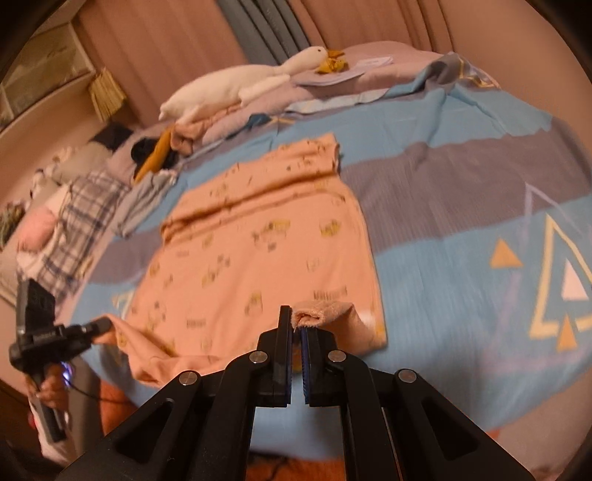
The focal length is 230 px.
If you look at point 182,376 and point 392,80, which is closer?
point 182,376

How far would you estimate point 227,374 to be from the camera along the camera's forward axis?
6.7cm

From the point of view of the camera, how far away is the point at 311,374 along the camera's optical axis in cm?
7.2

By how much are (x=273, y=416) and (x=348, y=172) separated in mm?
294

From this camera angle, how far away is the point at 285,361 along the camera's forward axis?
77 millimetres

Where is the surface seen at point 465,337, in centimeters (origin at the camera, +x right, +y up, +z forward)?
(12.1, -5.9, 12.2)

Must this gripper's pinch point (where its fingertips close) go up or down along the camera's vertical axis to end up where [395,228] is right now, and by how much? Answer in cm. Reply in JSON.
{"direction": "up", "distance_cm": 6.1}

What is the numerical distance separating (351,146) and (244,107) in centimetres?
58.0

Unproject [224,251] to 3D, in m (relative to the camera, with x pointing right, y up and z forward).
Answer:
(-0.091, 0.004, 0.283)

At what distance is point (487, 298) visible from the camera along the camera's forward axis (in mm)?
128

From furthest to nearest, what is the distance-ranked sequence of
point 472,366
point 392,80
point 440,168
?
point 392,80 > point 440,168 > point 472,366

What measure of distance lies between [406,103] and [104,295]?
0.813 meters

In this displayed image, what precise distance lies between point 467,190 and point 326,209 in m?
0.169

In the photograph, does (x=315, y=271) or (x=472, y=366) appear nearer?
(x=472, y=366)

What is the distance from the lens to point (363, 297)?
17.1 cm

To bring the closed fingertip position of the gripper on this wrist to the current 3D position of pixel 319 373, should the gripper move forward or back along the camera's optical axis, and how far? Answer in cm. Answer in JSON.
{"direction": "back", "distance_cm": 5.7}

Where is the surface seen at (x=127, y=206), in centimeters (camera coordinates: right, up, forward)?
(-50.4, 14.6, 54.0)

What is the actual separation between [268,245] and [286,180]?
11.5 cm

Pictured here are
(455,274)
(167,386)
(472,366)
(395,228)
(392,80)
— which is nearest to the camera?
(167,386)

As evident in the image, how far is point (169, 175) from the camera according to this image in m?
0.601

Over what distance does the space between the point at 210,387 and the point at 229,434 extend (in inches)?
1.01

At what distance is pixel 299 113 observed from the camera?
1.740ft

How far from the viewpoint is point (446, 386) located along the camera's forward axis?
0.108 metres

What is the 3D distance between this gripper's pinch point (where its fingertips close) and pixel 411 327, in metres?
0.086

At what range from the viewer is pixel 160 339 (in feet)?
0.749

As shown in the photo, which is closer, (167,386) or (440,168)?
(167,386)

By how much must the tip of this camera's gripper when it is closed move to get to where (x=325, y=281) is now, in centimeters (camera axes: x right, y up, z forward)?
(2.5, 1.3, 7.0)
